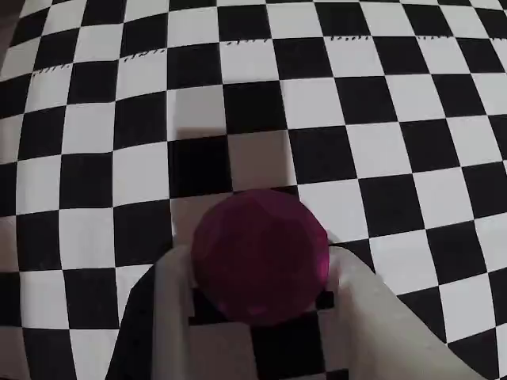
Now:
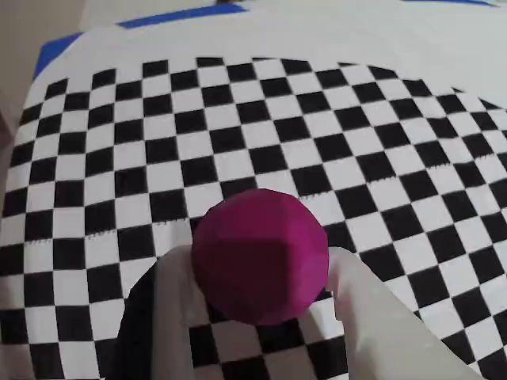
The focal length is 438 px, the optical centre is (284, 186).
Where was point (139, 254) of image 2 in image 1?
[195, 80]
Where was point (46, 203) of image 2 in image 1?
[70, 23]
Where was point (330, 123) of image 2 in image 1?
out of view
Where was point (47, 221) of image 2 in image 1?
[67, 43]
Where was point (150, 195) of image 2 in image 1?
[217, 9]
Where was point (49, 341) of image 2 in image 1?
[45, 209]
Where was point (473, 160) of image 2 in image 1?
out of view
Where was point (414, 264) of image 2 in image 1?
out of view
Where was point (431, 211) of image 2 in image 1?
out of view
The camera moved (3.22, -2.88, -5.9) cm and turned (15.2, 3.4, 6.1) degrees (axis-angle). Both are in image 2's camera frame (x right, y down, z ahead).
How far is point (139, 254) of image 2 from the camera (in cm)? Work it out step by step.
Same point in image 1: (195, 80)
Lens distortion: too large to triangulate
Depth ≈ 21.2 cm
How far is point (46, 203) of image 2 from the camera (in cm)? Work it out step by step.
Same point in image 1: (70, 23)
Lens distortion: too large to triangulate
Depth ≈ 22.2 cm
